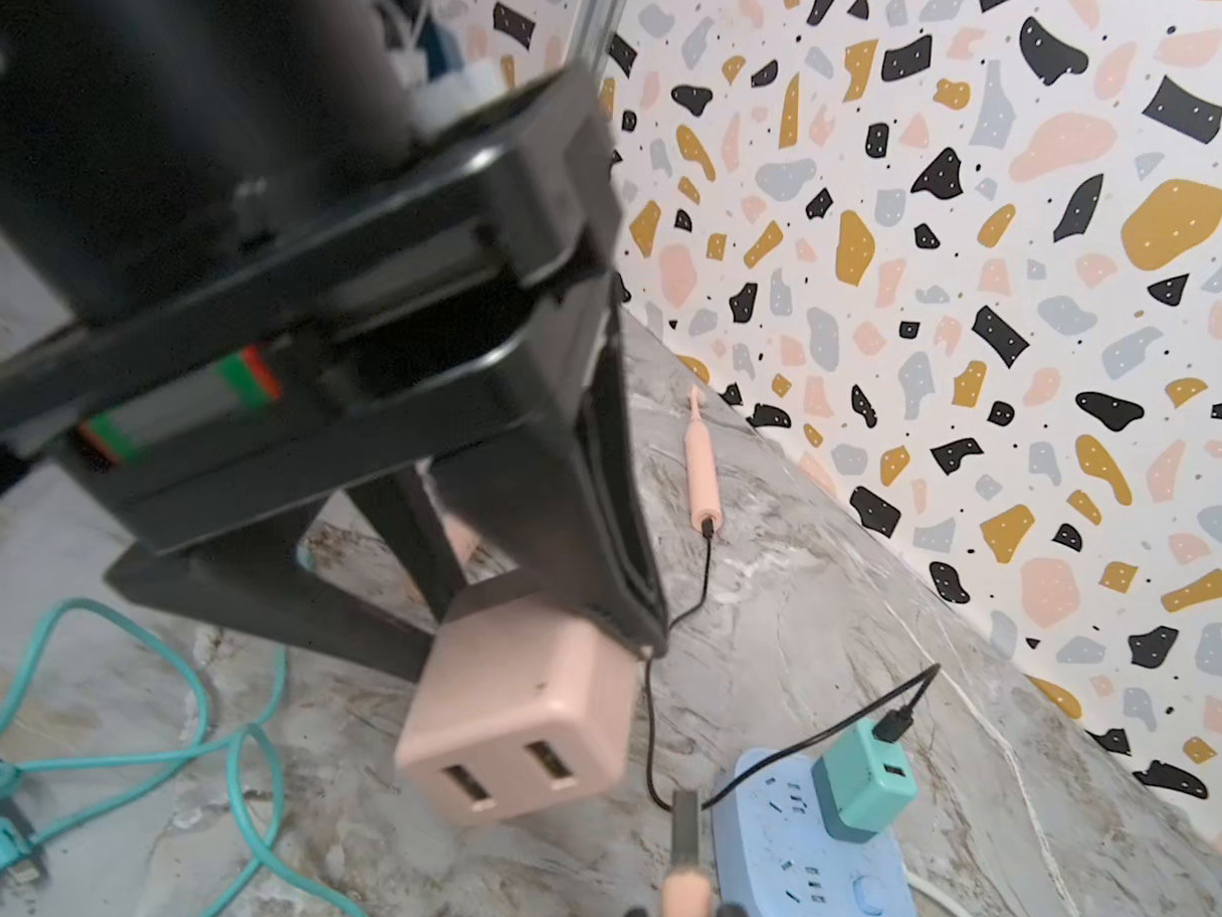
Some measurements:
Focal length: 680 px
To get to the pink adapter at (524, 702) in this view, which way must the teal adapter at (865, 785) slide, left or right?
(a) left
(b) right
(a) left
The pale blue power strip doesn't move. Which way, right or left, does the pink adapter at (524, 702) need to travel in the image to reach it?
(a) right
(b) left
(a) right
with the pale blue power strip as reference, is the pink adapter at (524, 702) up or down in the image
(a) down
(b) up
(b) up
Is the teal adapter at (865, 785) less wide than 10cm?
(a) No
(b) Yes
(b) Yes
